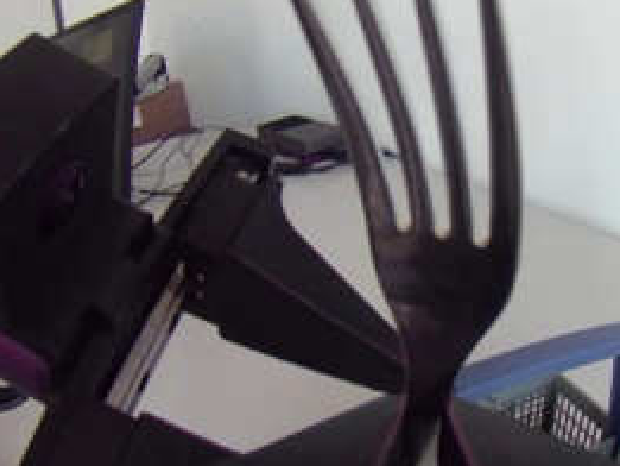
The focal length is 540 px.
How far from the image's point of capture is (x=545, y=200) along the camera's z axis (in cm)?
73.8

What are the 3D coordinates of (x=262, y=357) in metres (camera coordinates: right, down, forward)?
(-0.059, 0.146, 0.628)

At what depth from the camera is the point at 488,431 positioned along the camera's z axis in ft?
0.242

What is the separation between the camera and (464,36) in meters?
0.737

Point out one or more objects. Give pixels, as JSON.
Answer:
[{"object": "fork", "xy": [414, 148]}]

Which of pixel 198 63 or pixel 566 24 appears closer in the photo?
pixel 566 24

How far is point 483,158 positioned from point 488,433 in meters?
0.724

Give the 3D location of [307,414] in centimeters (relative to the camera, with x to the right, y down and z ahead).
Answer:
(-0.6, 17.0, 49.1)

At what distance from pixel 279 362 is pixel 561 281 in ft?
1.281

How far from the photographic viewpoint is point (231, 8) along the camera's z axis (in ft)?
3.442

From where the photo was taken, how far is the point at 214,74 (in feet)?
3.754

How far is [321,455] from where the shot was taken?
2.61 inches

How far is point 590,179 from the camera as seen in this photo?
0.704m

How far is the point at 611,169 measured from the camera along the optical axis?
0.685 m

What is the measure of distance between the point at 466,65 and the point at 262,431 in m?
0.575

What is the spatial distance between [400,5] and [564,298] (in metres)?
0.503
